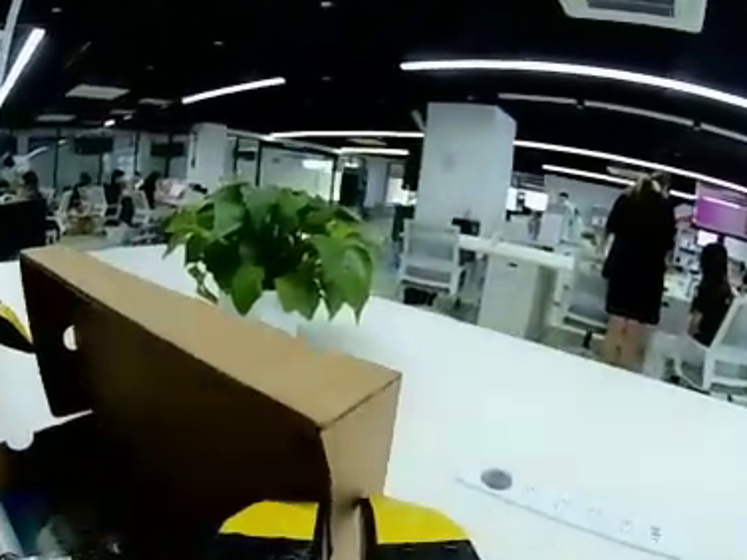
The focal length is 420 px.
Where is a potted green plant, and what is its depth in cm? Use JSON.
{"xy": [257, 243], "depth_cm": 61.8}
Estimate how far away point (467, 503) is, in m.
0.398
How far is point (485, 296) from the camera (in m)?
3.036
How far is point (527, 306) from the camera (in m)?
2.871
